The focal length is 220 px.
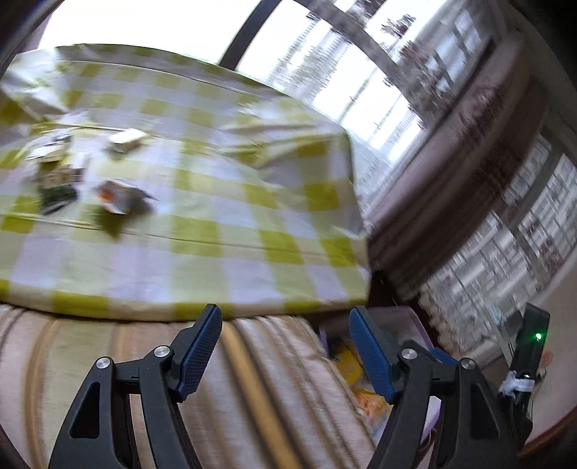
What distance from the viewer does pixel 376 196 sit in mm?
1132

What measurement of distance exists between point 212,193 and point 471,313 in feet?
5.41

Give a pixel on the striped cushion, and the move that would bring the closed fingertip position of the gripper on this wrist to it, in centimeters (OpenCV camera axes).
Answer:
(252, 379), offset (-2.2, 5.5, 0.2)

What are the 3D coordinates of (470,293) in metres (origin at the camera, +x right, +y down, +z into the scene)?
(1.231, 0.304, 1.085)

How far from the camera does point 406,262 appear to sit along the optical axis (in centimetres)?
135.5

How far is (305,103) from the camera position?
2.263 feet

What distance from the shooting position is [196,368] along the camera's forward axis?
0.07m

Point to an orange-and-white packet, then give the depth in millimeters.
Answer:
(115, 197), 167 millimeters

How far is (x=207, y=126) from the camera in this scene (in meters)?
0.40

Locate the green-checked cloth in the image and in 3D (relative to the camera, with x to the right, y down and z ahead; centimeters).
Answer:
(224, 202), at (-8.4, -6.2, 29.1)

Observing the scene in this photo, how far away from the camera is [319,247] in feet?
1.09

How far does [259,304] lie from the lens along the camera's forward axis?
8.25 inches

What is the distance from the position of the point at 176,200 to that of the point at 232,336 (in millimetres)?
179

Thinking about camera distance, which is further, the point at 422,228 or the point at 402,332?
the point at 422,228

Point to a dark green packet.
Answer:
[58,197]

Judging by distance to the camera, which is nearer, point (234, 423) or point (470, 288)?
point (234, 423)

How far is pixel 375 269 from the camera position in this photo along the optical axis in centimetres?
124.1

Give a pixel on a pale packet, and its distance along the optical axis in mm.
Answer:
[128,140], 250 mm

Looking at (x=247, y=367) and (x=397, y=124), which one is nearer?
(x=247, y=367)

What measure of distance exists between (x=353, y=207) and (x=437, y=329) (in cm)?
151.2

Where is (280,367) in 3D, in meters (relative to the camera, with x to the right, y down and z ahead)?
(-0.004, 0.089, 0.150)

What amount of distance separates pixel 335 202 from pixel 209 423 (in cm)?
36.4
